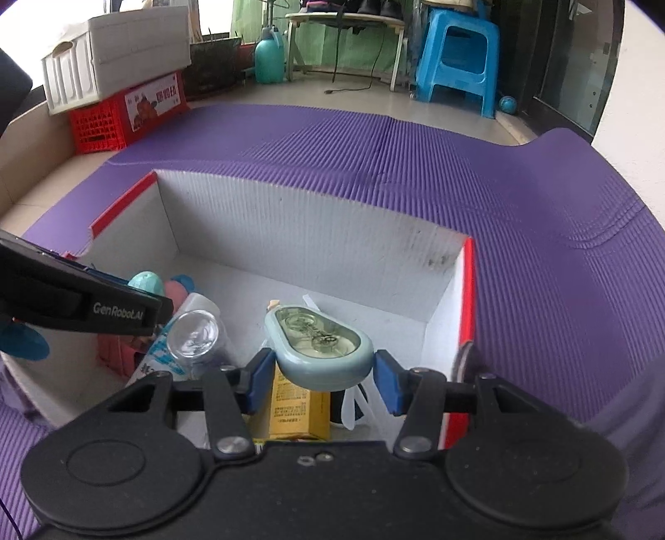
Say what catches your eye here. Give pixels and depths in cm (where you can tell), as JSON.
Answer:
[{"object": "blue stool", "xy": [457, 54], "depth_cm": 93.4}, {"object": "red crate", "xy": [121, 110], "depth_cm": 55.8}, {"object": "white bin", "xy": [112, 46]}, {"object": "pale blue correction tape dispenser", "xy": [318, 347], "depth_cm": 13.5}, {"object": "clear round bottle", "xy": [193, 335]}, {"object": "yellow carton", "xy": [293, 405], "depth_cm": 18.7}]

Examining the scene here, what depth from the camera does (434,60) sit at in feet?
3.025

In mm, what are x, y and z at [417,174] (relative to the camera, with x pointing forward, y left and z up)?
(520, -162, 197)

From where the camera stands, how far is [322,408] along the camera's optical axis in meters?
0.191

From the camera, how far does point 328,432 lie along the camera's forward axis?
18.6cm

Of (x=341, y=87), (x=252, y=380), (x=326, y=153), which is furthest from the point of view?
(x=341, y=87)

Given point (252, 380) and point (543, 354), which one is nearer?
point (252, 380)

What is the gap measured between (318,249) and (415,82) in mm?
1172

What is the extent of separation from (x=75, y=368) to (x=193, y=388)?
20.5 centimetres

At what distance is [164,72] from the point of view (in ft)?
2.148

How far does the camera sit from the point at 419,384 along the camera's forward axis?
86mm

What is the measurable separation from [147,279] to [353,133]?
1.933ft

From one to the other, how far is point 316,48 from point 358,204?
1.602 meters

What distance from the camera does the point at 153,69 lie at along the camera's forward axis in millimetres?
606

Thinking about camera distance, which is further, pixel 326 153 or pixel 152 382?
pixel 326 153

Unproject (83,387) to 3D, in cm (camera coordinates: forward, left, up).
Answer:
(19.8, 21.6, -9.3)

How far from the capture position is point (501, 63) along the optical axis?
3.343 ft

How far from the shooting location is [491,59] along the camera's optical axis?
2.777ft
